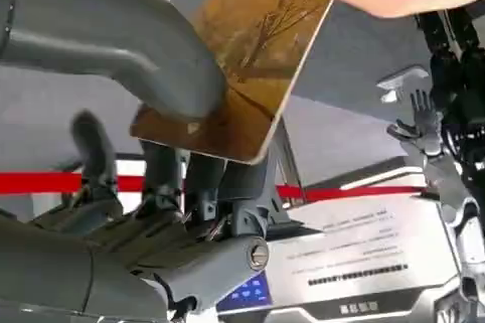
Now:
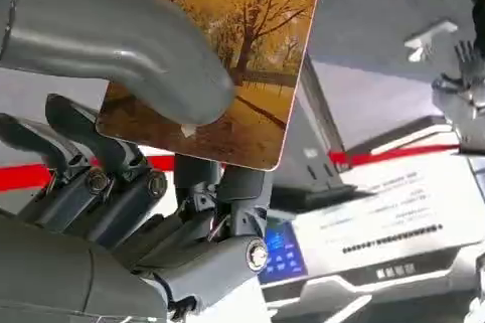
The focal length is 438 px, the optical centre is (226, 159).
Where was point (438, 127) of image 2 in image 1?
[409, 167]
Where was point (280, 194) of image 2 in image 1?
hidden
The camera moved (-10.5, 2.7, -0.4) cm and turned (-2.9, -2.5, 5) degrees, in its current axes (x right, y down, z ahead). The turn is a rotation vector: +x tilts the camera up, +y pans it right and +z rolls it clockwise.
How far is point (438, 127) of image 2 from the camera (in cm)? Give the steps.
Match in image 1: (409, 167)
Lens distortion: small
Corrected for the turn = (409, 167) rotated by (2.9, 2.5, -5) degrees = (431, 128)
Shift in x = 431 - 438 = -7 px, too small to triangulate
Estimated depth ≈ 652.5 cm
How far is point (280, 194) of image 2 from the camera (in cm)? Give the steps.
Match in image 1: hidden, so can't triangulate
Estimated depth ≈ 121.5 cm
